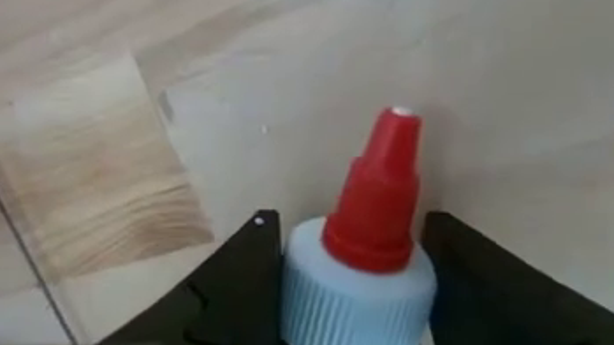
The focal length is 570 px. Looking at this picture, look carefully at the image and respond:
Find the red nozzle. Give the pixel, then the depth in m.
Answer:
(382, 190), 0.092 m

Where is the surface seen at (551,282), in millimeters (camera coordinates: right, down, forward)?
(32, 14, 76)

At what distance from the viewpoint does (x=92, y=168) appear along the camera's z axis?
13.0 centimetres

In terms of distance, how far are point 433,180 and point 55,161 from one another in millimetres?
86

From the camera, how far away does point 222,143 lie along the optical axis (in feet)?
0.392

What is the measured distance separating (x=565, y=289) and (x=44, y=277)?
123mm

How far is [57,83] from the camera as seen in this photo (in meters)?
0.124

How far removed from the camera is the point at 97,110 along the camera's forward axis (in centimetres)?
12.4

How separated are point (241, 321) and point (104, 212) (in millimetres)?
78

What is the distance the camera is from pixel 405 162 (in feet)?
0.311

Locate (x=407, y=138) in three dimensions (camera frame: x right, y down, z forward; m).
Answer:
(0.017, -0.006, 0.096)

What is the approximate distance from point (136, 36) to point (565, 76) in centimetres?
8.3

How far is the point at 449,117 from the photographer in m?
0.106

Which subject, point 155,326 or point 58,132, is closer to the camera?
point 155,326

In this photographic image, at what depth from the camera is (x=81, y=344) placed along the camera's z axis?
15.1 centimetres

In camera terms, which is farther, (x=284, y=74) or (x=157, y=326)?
(x=284, y=74)

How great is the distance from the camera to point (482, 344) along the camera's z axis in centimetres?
7.6

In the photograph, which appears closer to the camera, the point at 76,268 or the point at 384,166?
the point at 384,166
